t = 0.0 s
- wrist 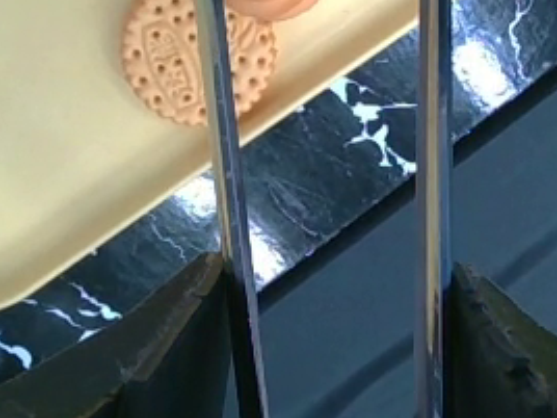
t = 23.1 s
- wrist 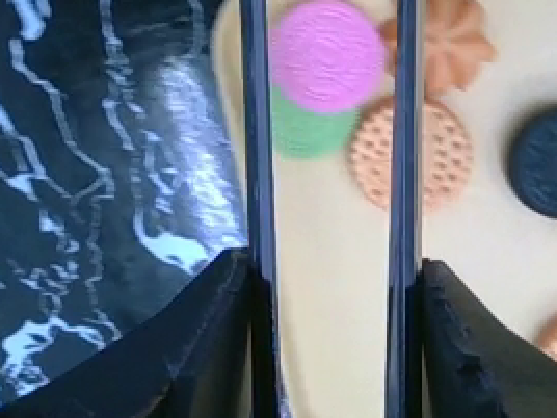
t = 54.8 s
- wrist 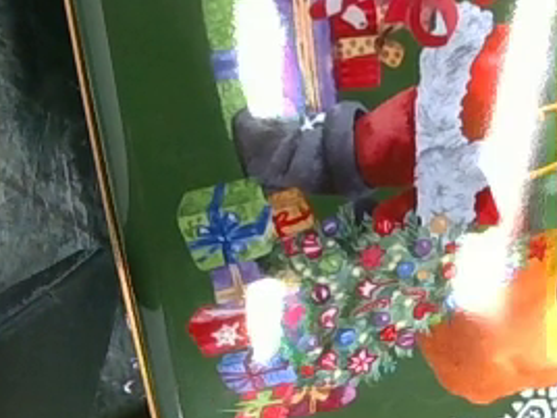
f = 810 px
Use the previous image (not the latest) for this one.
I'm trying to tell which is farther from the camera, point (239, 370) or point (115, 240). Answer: point (115, 240)
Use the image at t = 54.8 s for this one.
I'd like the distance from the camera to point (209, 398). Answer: 153 millimetres
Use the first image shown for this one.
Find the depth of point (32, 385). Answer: 88 millimetres
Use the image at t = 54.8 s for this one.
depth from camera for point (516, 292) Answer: 165 millimetres
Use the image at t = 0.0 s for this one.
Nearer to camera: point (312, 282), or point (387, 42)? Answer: point (387, 42)
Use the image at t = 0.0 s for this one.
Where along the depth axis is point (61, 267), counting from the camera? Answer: 279 millimetres
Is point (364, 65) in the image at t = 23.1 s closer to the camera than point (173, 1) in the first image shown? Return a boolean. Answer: false
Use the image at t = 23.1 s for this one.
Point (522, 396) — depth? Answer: 83 millimetres
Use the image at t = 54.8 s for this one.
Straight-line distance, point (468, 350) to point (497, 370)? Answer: 10 millimetres
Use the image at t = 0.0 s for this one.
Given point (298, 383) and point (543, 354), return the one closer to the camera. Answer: point (543, 354)
